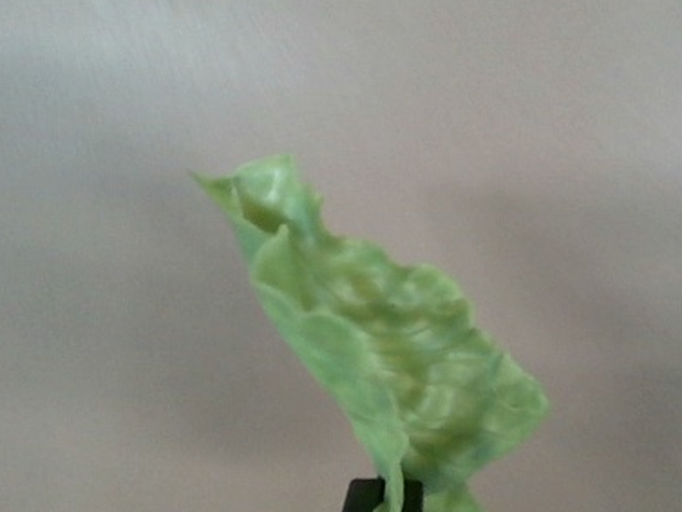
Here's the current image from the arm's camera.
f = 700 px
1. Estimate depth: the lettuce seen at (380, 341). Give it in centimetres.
~13.8 centimetres
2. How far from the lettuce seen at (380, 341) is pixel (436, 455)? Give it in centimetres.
~2.8 centimetres
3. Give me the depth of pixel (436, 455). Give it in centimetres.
~14.3 centimetres
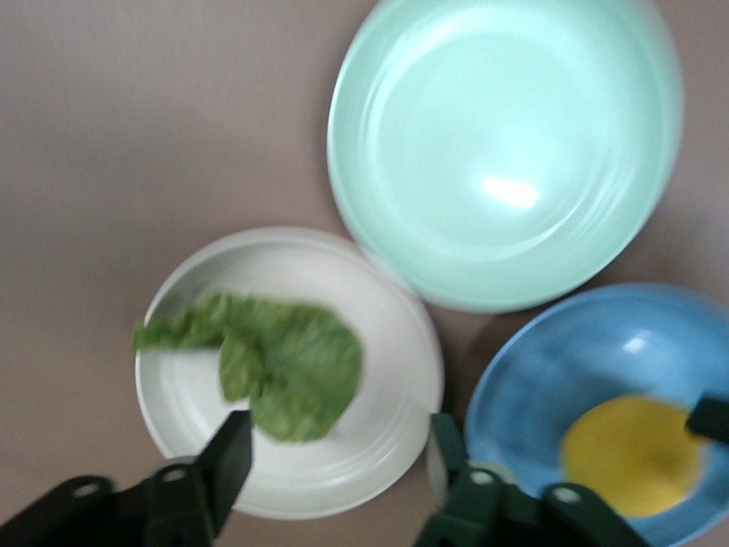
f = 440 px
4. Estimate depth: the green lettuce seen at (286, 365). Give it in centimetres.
~28.9 centimetres
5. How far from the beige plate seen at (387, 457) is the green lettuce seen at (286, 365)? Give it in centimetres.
~9.5 centimetres
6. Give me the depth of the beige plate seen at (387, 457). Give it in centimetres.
~30.2 centimetres
